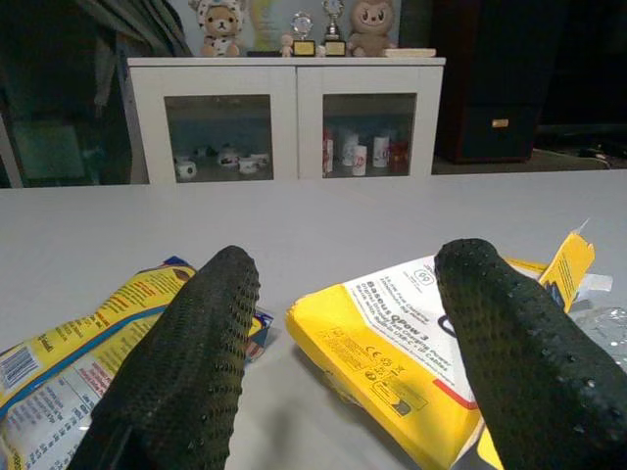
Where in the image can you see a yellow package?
[392,338]

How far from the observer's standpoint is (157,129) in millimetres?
928

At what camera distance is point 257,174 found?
1072 mm

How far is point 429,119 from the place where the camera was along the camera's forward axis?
40.39 inches

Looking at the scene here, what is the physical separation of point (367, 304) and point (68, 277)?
25.6cm

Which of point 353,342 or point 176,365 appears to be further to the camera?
point 353,342

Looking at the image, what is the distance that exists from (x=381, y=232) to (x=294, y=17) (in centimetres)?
97.3

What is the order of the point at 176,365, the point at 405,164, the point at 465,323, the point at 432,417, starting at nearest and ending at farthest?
1. the point at 176,365
2. the point at 465,323
3. the point at 432,417
4. the point at 405,164

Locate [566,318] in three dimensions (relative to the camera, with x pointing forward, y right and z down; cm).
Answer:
(6.7, 4.3, 1.5)

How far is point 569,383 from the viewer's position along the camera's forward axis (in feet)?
0.188

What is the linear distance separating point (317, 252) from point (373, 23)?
1034mm

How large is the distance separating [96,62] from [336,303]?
1.311m

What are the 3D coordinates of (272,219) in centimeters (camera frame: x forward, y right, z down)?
(46.0, -4.9, -1.6)

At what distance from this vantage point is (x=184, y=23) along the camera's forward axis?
1.158 m

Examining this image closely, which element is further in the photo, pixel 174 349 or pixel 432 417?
pixel 432 417

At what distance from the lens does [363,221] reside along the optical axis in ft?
1.481

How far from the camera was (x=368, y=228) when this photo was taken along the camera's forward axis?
43.2 centimetres

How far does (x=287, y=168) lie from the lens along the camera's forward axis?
1.017 m
